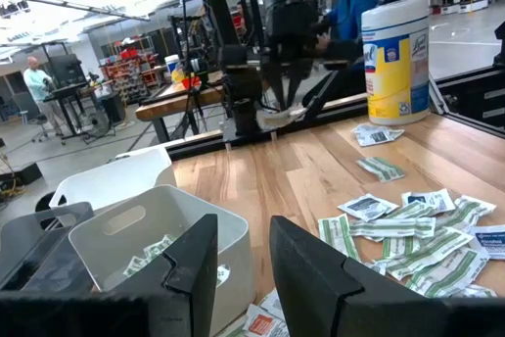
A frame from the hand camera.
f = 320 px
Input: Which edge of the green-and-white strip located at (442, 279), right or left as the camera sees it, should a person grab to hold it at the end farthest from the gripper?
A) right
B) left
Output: A
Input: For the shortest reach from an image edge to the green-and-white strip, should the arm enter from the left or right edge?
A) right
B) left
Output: A
